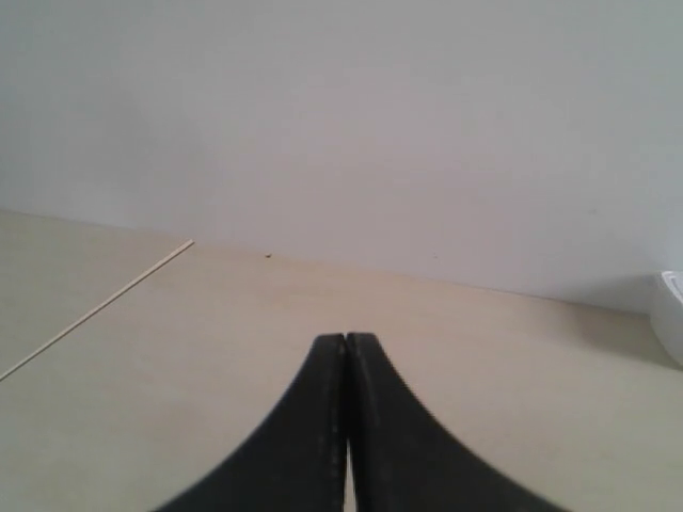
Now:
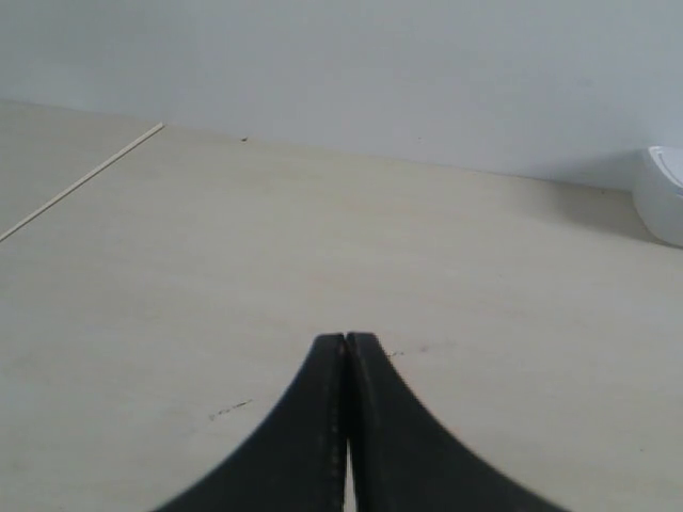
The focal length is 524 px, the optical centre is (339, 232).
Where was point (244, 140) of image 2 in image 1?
[269, 256]
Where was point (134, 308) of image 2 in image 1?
[155, 430]
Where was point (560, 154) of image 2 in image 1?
[574, 276]
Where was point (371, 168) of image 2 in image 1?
[389, 285]
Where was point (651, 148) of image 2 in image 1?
[664, 273]
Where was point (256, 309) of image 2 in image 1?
hidden
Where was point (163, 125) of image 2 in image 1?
[192, 241]
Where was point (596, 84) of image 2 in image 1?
[603, 212]
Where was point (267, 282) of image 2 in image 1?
hidden
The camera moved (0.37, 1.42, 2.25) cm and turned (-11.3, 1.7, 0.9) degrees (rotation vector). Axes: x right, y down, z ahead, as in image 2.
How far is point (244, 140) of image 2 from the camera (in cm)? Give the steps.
Same point in image 1: (269, 256)
Lens distortion: small
Without the rotation = (269, 256) rotated by (11.3, -1.7, -0.9) degrees = (252, 153)
Parallax in y = 153 - 140 = 13 px
Pixels from centre = 153 - 232 = -79 px
Depth = (focal length * move down - pixels from centre * move ahead) / parallax = (524 * 1.42 - (-79) * 2.25) / 13 = (744.08 - (-177.75)) / 13 = 921.83 / 13 = 70.9 cm
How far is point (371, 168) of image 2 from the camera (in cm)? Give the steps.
Same point in image 1: (389, 285)
Lens distortion: small
Without the rotation = (389, 285) rotated by (11.3, -1.7, -0.9) degrees = (373, 181)
Parallax in y = 181 - 168 = 13 px
Pixels from centre = 181 - 232 = -51 px
Depth = (focal length * move down - pixels from centre * move ahead) / parallax = (524 * 1.42 - (-51) * 2.25) / 13 = (744.08 - (-114.75)) / 13 = 858.83 / 13 = 66.1 cm
